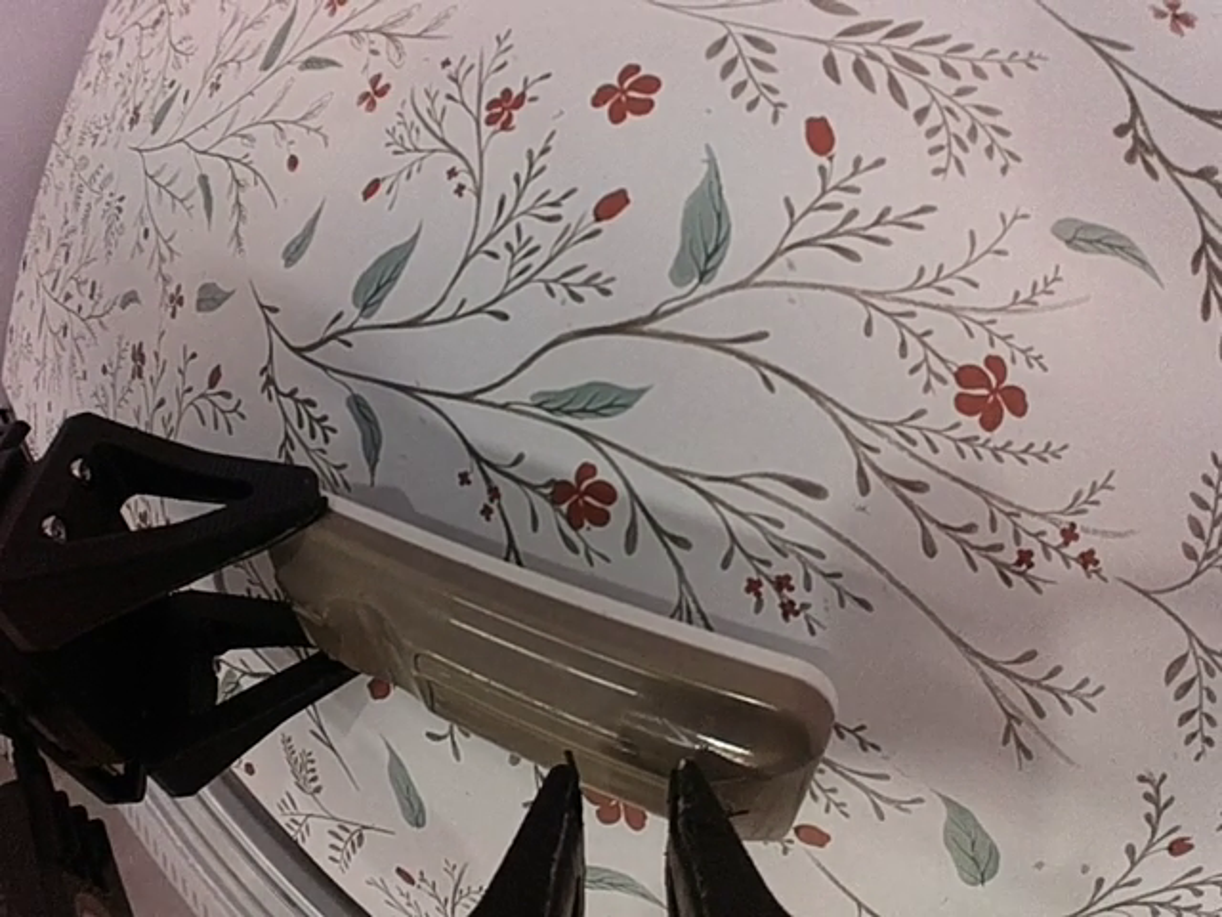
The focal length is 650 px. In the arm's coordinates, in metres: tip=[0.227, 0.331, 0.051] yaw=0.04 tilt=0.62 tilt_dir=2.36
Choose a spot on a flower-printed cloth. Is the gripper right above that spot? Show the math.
Flower-printed cloth: pixel (791, 319)
Spot straight below the gripper: (622, 787)
Error right in the image ≈ 0.018 m
Error up in the image ≈ 0.078 m
Image right, in the arm's axes = (cos(yaw), sin(yaw)) = (cos(0.04), sin(0.04)) = (0.999, 0.040)
Image up, in the arm's axes = (-sin(yaw), cos(yaw)) = (-0.040, 0.999)
Move = error right · image right + error up · image up = 0.018 · (0.999, 0.040) + 0.078 · (-0.040, 0.999) = (0.015, 0.079) m
New position = tip + move = (0.227, 0.331) + (0.015, 0.079) = (0.242, 0.410) m
Length of the move = √(0.015² + 0.079²) = 0.080 m
Lined up (within 0.02 m)? 0.080 ≥ 0.02, so no
